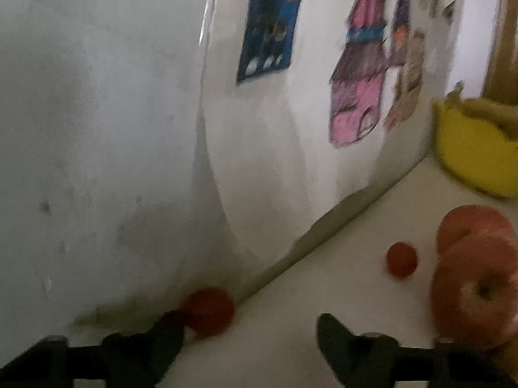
- How far into the scene is the yellow plastic bowl, counting from the camera? Reply in plain English.
- Depth: 0.37 meters.
- Is the small red tomato more than 0.06 meters in width? Write 1 for yes and 0 for no.
- 0
- In this picture, how far from the camera is the small red tomato? Reply in plain English.
- Approximately 0.16 meters.
